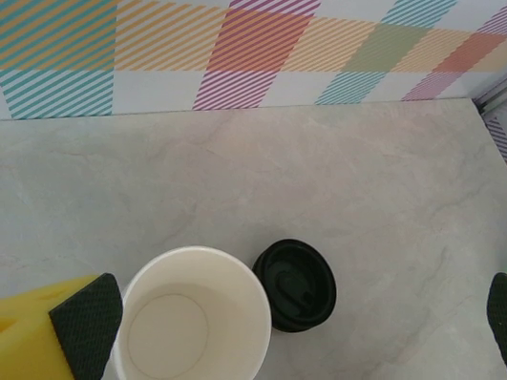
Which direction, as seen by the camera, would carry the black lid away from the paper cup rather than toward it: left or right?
right
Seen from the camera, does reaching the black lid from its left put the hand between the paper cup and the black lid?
yes
